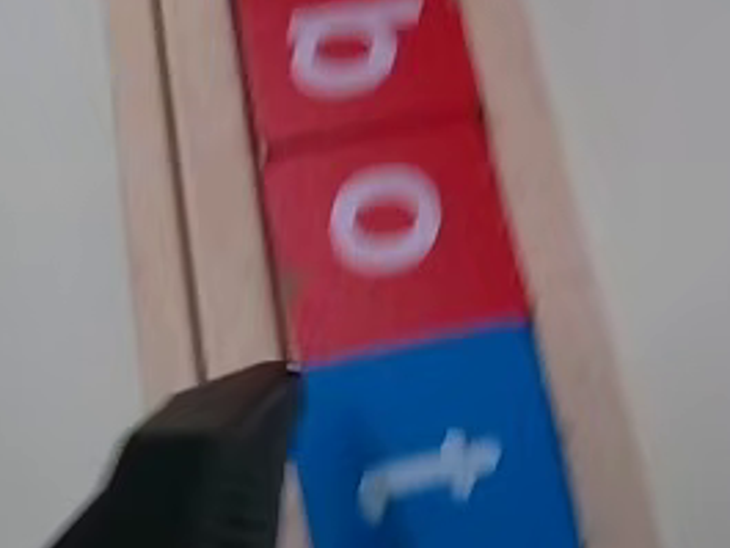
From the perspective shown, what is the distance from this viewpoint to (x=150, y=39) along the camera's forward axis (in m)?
0.150

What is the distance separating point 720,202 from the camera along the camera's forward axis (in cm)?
14.2

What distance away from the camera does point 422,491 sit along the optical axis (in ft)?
0.415

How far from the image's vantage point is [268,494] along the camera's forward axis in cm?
9.3

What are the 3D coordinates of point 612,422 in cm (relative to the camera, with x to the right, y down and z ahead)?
(3.1, 1.8, 13.2)

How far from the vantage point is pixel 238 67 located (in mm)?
148

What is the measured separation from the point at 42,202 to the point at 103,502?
0.083 m

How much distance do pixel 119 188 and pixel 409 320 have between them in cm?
4.5

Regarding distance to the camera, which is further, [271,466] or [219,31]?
[219,31]

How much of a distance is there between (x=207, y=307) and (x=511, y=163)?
0.043 meters

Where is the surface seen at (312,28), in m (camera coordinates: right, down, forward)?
(-0.007, -0.032, 0.143)

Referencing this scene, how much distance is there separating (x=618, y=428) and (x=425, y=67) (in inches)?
2.04

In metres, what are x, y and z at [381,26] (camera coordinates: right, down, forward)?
(0.002, -0.032, 0.143)

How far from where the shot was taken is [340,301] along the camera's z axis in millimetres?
133

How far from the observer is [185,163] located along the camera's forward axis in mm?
145

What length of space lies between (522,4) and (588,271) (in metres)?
0.039

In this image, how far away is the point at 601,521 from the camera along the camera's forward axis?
5.01 inches

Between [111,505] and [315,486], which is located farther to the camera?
[315,486]

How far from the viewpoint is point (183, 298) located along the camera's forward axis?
0.454ft

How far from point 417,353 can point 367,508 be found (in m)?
0.019
